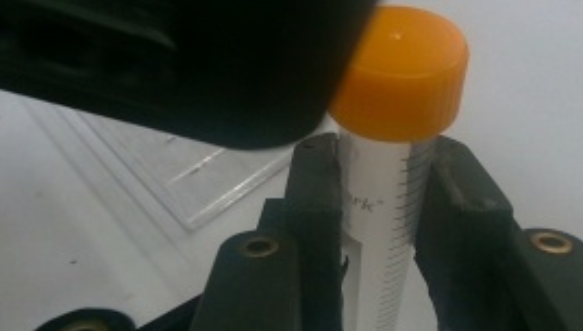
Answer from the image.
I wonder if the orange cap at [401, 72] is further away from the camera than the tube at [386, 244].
no
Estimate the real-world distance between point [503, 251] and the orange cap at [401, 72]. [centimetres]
3.6 cm
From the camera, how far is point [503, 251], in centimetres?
7.2 cm
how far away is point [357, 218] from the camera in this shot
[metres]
0.080 m
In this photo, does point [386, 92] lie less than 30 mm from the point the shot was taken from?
no
